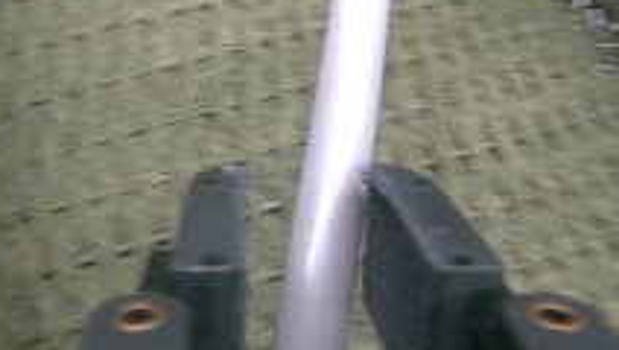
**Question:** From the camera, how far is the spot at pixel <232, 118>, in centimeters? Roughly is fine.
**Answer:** 25 cm from the camera.

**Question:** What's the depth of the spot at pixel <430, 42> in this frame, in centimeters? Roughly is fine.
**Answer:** The spot at pixel <430, 42> sits about 27 cm away.

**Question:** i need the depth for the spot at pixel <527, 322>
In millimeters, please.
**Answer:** Close to 71 mm.

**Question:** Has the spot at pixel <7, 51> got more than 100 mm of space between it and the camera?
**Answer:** yes

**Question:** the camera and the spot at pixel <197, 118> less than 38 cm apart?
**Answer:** yes

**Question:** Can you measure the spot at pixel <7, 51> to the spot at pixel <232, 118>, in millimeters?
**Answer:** Somewhere around 98 mm.

